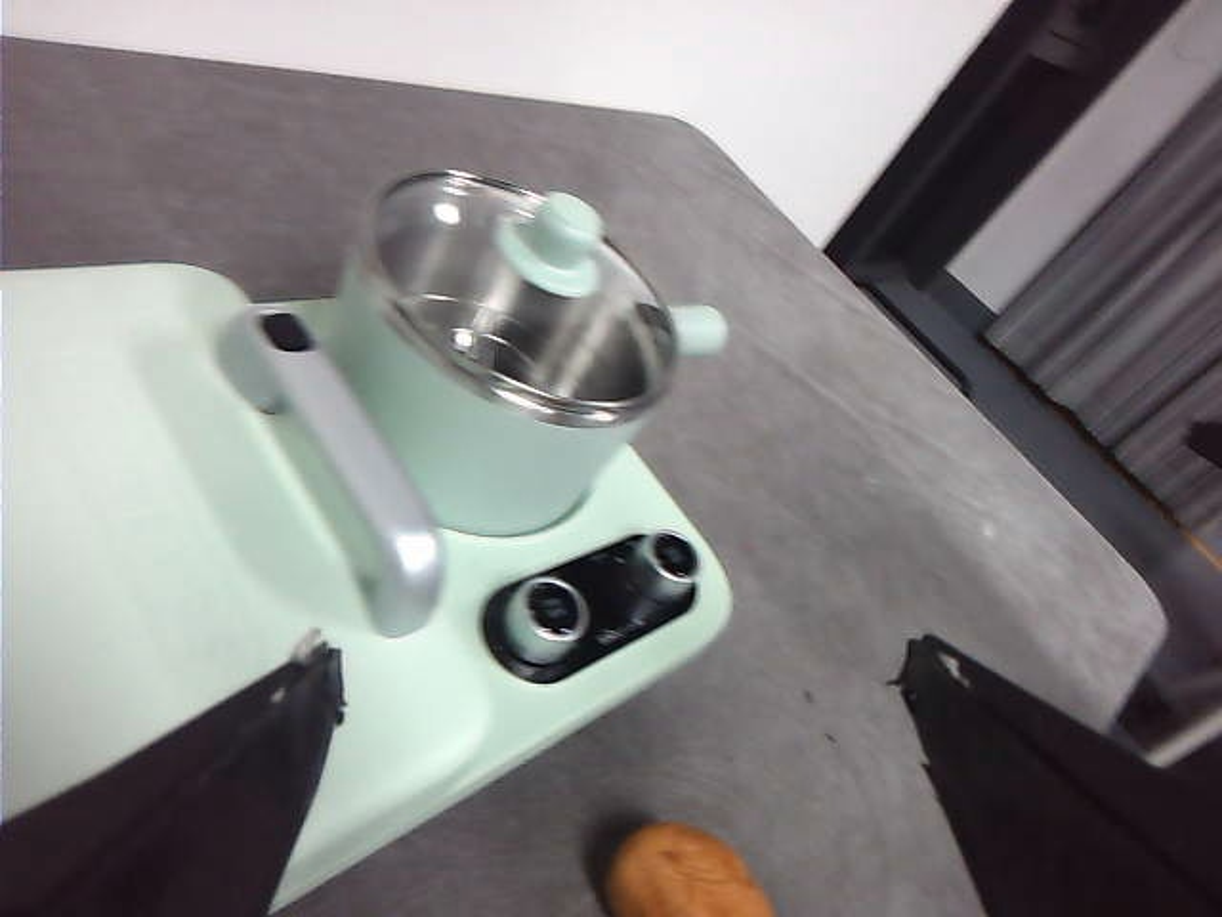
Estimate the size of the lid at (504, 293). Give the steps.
Real size ≈ 15.5 cm
Edges: (365, 253), (675, 342)
Size in pixels = sqrt((675 - 365)^2 + (342 - 253)^2) = 323 px
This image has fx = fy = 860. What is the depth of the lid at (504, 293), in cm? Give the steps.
Distance from the camera = focal length * real size / size in pixels = 860 * 15.5 / 323 = 41.3 cm
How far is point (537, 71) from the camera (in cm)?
87.4
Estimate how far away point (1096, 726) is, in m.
0.65
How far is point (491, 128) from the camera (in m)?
0.81
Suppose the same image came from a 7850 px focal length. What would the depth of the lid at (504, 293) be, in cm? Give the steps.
Distance from the camera = focal length * real size / size in pixels = 7850 * 15.5 / 323 = 376.7 cm
